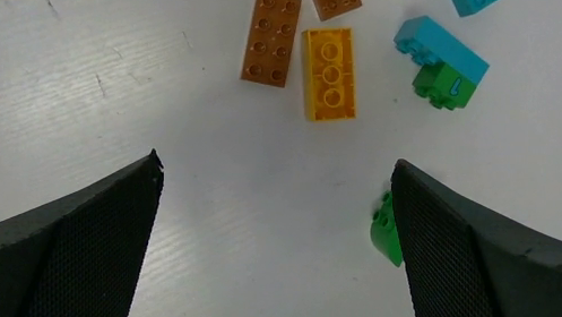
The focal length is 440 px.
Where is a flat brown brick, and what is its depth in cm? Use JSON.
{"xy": [271, 37], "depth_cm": 30.8}
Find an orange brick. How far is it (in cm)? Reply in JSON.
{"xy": [329, 74], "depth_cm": 31.8}
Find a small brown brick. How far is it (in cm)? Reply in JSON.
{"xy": [337, 2], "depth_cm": 31.5}
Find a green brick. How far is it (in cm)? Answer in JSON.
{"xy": [442, 85], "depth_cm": 31.6}
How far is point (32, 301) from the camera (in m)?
0.077
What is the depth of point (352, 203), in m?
0.339
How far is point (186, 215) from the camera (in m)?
0.311
